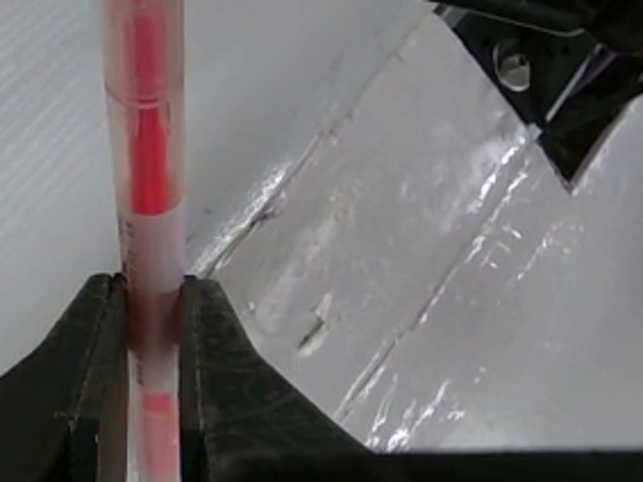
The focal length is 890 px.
1. Work out how far point 600,230 is from the camera's viewpoint. In inches, please.
20.6 inches
2. What's the depth of point 332,121 in this frame? In inches, please.
16.8 inches
3. Need to know the nearer one: point 210,317 or point 180,1.
point 180,1
